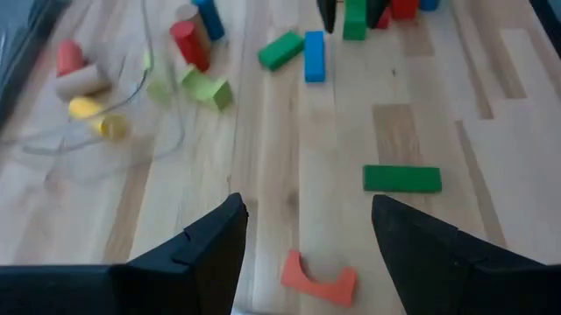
> If the photo were a map with north at the top, would the green bar be north of the orange arch?
yes
> Moving sideways at a steady speed, the green bar would exit the picture quickest by heading which way, right or left?
right
